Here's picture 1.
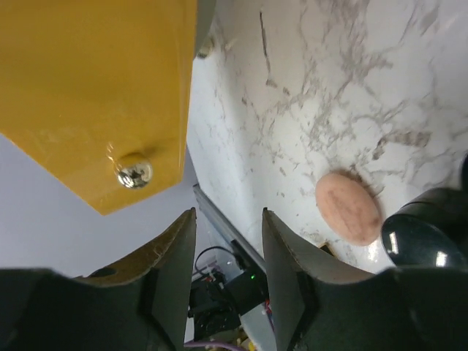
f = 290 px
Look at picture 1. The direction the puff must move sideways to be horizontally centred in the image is left.
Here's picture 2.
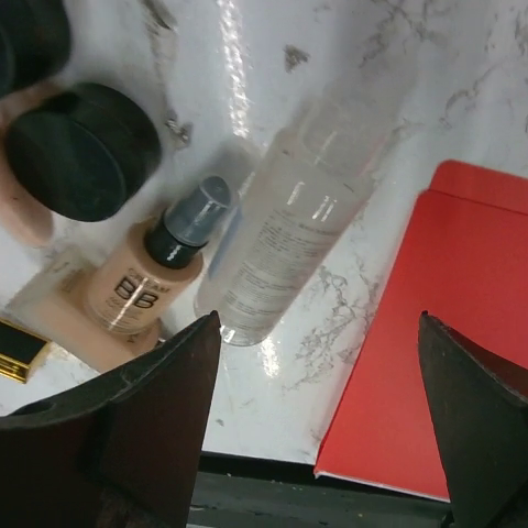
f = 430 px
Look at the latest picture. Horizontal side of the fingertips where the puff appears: left
